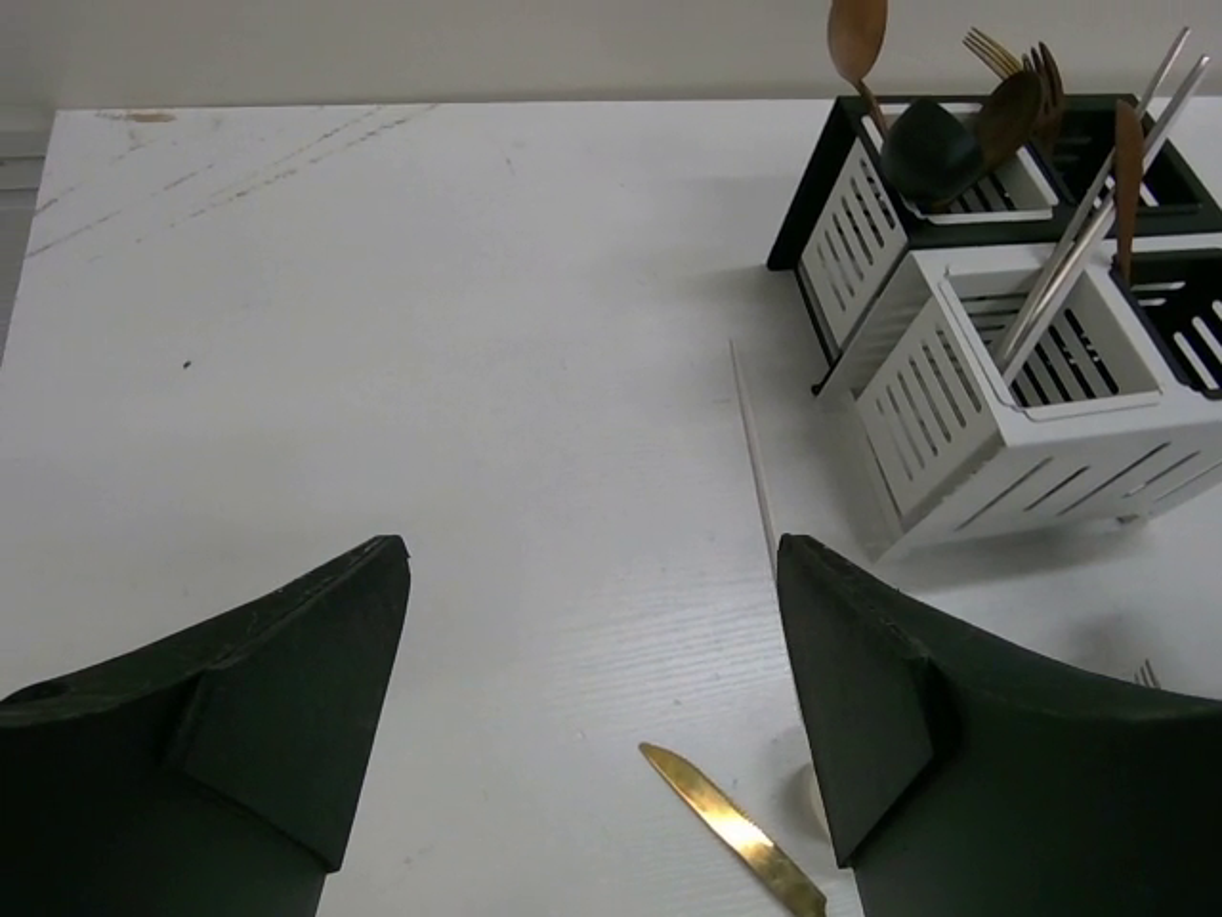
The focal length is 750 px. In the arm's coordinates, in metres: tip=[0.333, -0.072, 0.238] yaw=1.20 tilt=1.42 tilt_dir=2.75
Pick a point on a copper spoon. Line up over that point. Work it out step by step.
Copper spoon: at (860, 56)
Going straight down, the gripper lands at: (544, 752)
Gap right in the picture ≈ 0.132 m
Gap up in the picture ≈ 0.294 m
Picture right, in the arm's axes = (cos(yaw), sin(yaw)) = (cos(1.20), sin(1.20)) = (0.362, 0.932)
Picture up, in the arm's axes = (-sin(yaw), cos(yaw)) = (-0.932, 0.362)
Move = gap right × picture right + gap up × picture up = 0.132 × (0.362, 0.932) + 0.294 × (-0.932, 0.362) = (-0.226, 0.229) m
Target = tip + move = (0.333, -0.072) + (-0.226, 0.229) = (0.107, 0.157) m
Length of the move = √((-0.226)² + 0.229²) = 0.322 m
Already lined up (within 0.02 m)? 0.322 ≥ 0.02, so no
